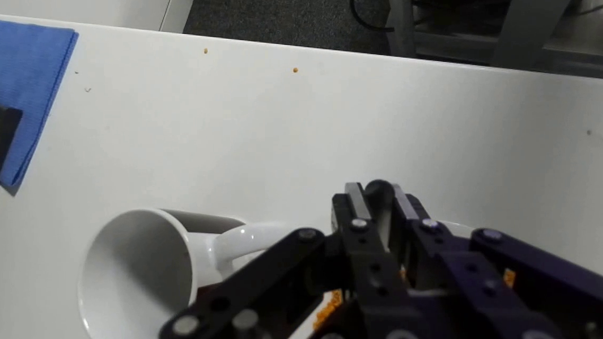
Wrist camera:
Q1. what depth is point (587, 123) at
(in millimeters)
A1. 238mm

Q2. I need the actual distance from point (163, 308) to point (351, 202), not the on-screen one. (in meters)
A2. 0.196m

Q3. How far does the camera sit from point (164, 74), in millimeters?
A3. 367mm

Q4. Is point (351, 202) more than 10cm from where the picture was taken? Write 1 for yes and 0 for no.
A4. 1

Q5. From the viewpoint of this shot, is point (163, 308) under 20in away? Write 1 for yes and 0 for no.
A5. 1

